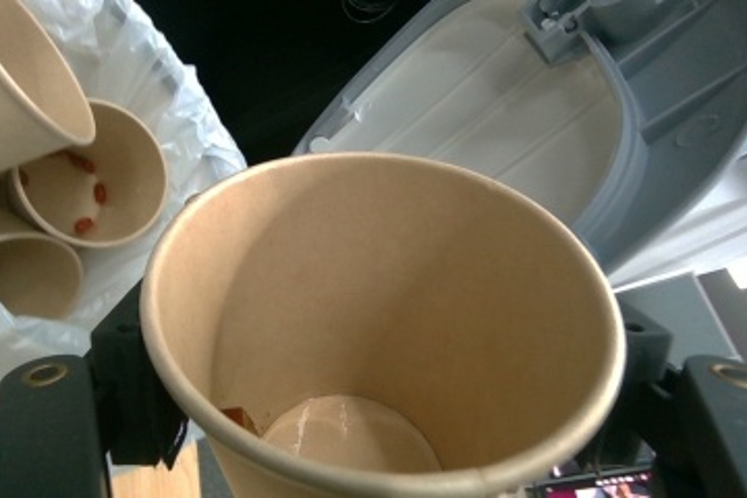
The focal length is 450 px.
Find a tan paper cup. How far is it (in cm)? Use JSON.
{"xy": [378, 306], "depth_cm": 13.3}
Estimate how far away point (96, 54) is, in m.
0.24
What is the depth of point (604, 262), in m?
0.11
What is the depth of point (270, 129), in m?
1.53
